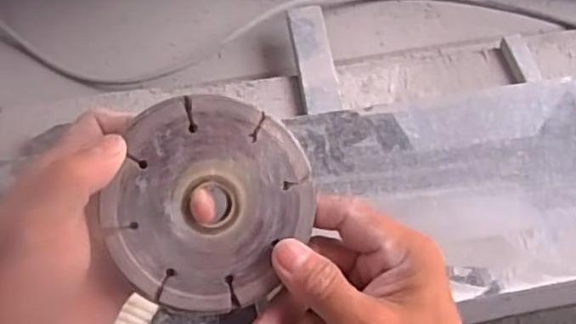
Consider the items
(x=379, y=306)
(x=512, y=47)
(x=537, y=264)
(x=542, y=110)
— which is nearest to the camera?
(x=379, y=306)

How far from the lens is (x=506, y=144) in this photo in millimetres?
679

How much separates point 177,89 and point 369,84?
223mm

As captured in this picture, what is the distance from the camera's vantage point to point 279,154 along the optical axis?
32.1cm

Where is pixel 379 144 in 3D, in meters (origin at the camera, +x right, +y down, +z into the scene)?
(0.095, -0.018, 0.671)

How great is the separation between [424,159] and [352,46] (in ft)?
0.743

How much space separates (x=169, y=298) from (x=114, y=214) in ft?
0.158

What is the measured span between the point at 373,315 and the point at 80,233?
5.40 inches

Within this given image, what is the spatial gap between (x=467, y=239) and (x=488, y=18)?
1.190 feet

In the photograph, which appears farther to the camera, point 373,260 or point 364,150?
point 364,150

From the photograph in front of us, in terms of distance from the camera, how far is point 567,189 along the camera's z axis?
25.84 inches

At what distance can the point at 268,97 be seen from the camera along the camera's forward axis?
28.96 inches

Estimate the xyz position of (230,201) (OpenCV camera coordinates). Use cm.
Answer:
(-2.8, 1.9, 31.4)

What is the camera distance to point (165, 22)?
814 mm

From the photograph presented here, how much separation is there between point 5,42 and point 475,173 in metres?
0.580

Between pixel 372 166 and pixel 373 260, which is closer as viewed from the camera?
pixel 373 260

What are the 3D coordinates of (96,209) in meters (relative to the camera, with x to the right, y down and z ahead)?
(-0.090, 0.022, 0.303)

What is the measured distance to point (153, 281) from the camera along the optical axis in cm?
30.8

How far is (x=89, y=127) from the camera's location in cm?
31.4

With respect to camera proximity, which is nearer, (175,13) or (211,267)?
(211,267)

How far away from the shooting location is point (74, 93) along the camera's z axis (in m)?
0.758

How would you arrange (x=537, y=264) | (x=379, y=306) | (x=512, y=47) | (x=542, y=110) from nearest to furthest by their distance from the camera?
1. (x=379, y=306)
2. (x=537, y=264)
3. (x=542, y=110)
4. (x=512, y=47)

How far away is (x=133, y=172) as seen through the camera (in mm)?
303
